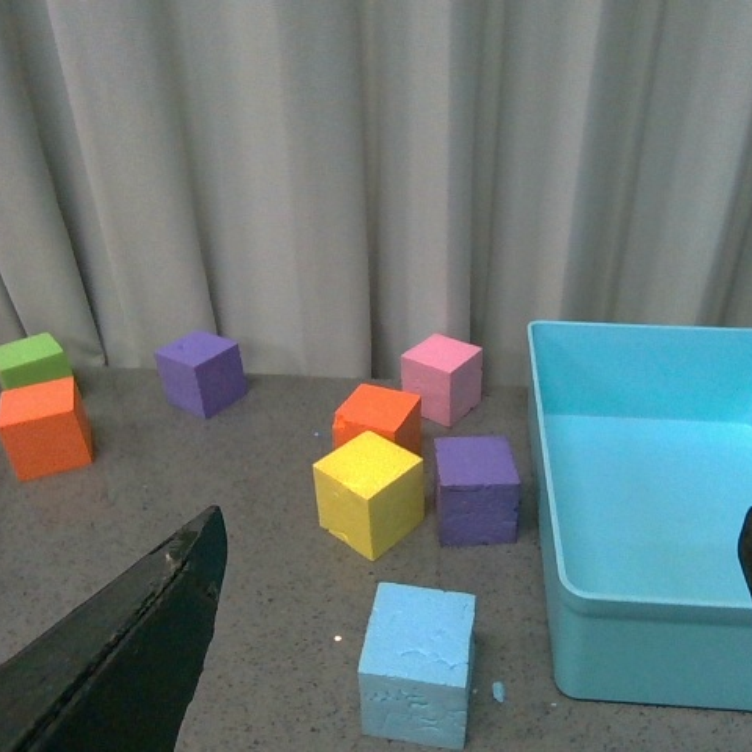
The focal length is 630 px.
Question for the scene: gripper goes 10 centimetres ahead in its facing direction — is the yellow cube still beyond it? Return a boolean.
True

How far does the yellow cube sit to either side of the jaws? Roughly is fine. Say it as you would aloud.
Five centimetres left.

